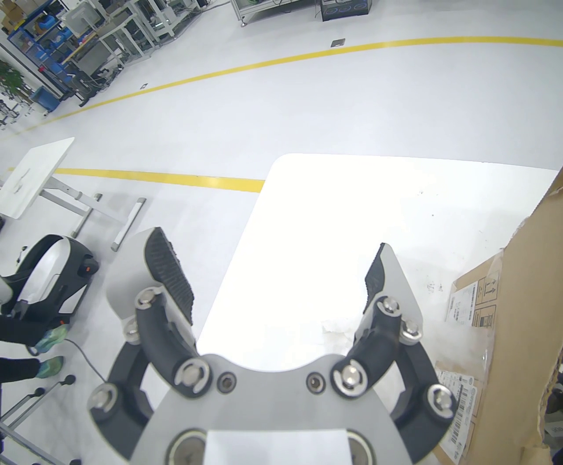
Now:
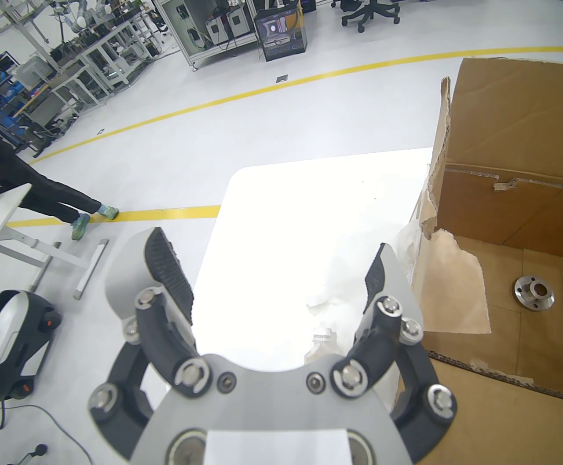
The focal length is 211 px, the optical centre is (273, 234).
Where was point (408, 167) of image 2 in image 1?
[476, 183]
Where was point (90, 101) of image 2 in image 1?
[135, 52]
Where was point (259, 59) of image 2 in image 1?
[315, 18]
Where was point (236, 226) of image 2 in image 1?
[272, 217]
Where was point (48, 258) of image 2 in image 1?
[89, 209]
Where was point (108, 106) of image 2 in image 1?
[153, 59]
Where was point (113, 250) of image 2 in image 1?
[148, 210]
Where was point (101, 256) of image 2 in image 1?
[138, 213]
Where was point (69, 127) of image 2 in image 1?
[114, 78]
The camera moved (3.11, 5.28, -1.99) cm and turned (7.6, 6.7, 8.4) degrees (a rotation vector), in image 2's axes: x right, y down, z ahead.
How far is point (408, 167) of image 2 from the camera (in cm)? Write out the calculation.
Same point in image 1: (476, 183)
Lens distortion: too large to triangulate
Depth by eye ≈ 46.5 cm
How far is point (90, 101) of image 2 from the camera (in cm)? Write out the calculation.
Same point in image 1: (135, 52)
Lens distortion: too large to triangulate
Depth by eye ≈ 355.0 cm
